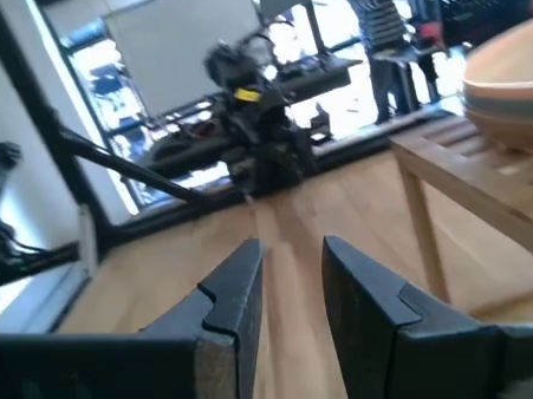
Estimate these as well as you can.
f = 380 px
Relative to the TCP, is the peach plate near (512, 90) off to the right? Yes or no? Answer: Yes.
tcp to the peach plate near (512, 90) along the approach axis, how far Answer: Approx. 0.081 m.
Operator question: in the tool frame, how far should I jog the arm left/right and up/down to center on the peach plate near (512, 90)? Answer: Right: 0.105 m / up: 0.037 m.
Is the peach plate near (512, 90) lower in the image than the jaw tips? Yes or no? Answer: No.
